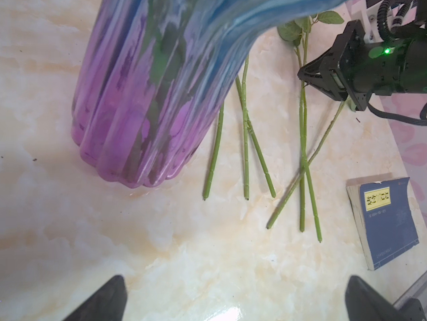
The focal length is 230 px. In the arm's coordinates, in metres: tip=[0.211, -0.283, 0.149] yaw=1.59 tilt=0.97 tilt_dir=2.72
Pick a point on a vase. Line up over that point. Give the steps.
Vase: pixel (143, 97)
Where the gripper would land: (149, 272)
Error right in the image: about -0.042 m
Error up in the image: about 0.088 m
Image right, in the arm's axes = (cos(yaw), sin(yaw)) = (cos(1.59), sin(1.59)) = (-0.019, 1.000)
Image up, in the arm's axes = (-sin(yaw), cos(yaw)) = (-1.000, -0.019)
Move = error right * image right + error up * image up = -0.042 * (-0.019, 1.000) + 0.088 * (-1.000, -0.019) = (-0.087, -0.044) m
Target = tip + move = (0.211, -0.283) + (-0.087, -0.044) = (0.124, -0.327) m
Distance to move = sqrt((-0.087)^2 + (-0.044)^2) = 0.097 m
Lined up before moving (within 0.02 m)? 0.097 >= 0.02, so no
